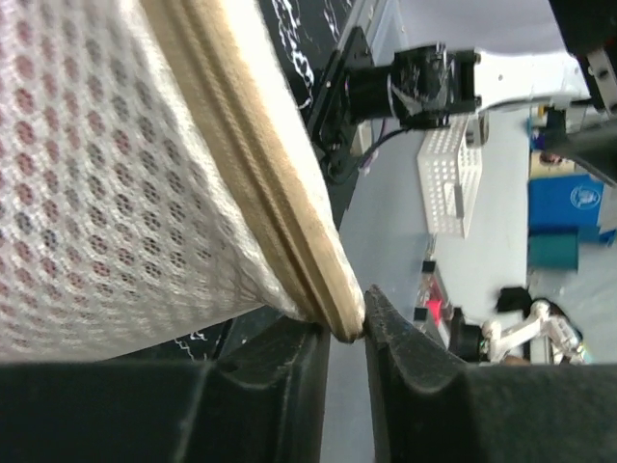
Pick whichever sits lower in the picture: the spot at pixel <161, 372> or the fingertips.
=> The spot at pixel <161, 372>.
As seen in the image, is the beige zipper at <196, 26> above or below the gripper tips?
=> Above.
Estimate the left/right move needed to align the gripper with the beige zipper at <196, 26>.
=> 24 mm left.
